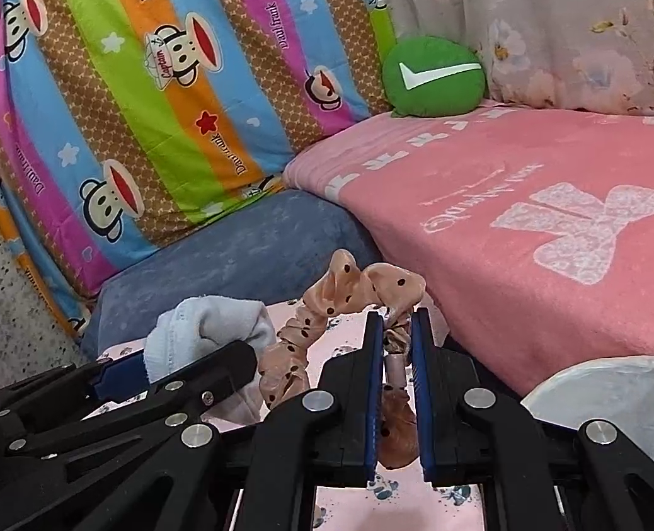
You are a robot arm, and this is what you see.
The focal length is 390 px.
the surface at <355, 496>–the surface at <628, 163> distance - 691 millimeters.
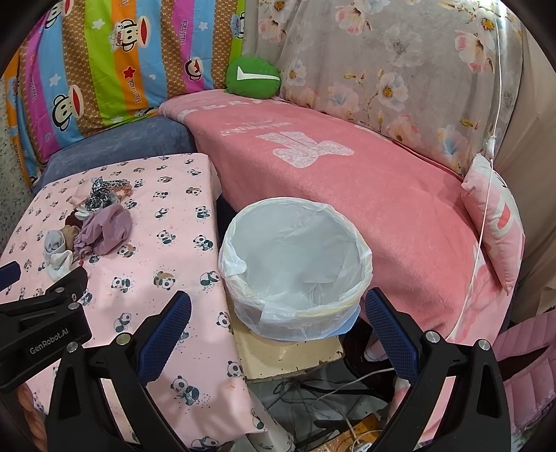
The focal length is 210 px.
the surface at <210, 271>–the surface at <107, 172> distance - 484 millimeters.
